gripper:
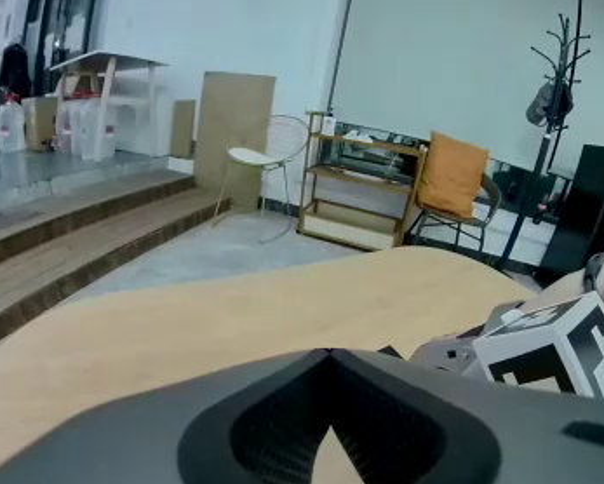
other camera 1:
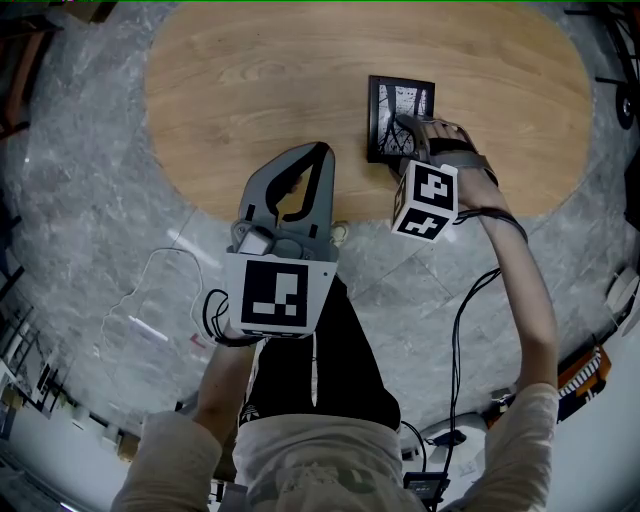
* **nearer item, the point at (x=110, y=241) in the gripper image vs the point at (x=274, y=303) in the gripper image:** point at (x=274, y=303) in the gripper image
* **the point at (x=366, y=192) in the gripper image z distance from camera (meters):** 1.9
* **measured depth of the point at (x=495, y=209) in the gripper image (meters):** 1.3
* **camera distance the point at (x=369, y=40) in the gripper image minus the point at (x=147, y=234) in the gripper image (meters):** 0.3
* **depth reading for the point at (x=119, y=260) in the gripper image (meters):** 1.1
